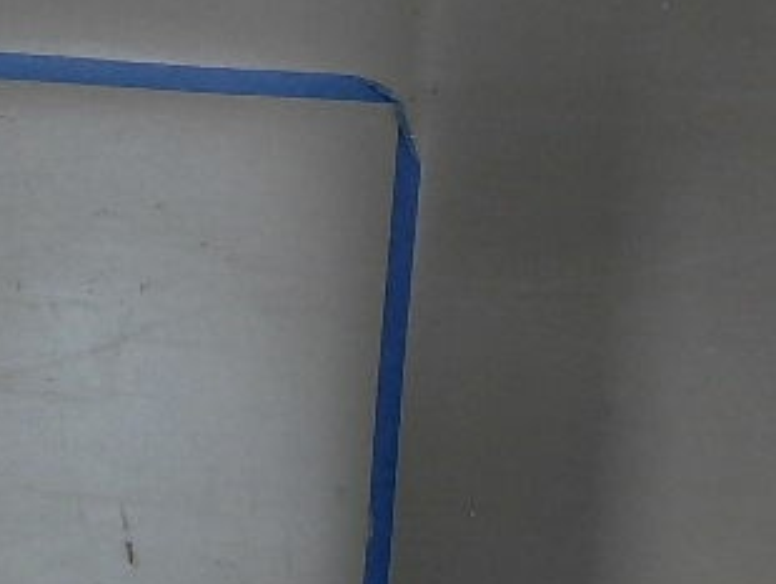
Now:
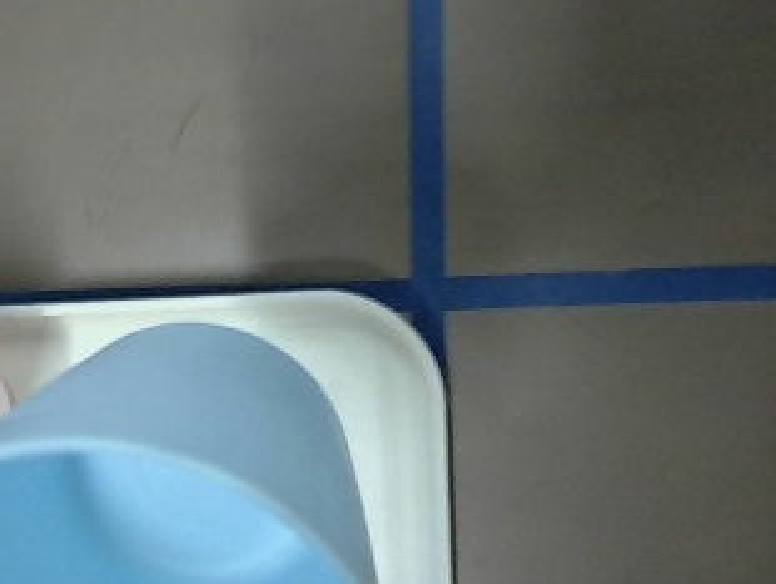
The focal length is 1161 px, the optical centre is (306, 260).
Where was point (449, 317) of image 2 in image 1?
out of view
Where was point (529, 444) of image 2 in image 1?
out of view
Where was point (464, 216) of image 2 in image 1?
out of view
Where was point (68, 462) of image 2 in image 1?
out of view
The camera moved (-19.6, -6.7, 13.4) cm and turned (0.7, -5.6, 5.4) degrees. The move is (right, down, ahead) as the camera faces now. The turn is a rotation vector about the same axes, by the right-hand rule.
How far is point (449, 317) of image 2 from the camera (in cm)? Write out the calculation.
Same point in image 1: out of view, so can't triangulate
Estimated depth ≈ 33.8 cm
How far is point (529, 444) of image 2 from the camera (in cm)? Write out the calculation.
Same point in image 1: out of view, so can't triangulate
Estimated depth ≈ 34.1 cm
